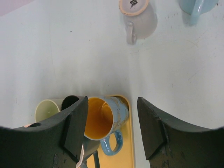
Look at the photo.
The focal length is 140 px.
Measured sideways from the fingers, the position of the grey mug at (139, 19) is 0.060 m to the right.
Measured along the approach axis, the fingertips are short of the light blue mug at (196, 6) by 0.216 m.
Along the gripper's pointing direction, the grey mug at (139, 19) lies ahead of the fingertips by 0.223 m.
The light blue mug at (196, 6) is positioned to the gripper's right.
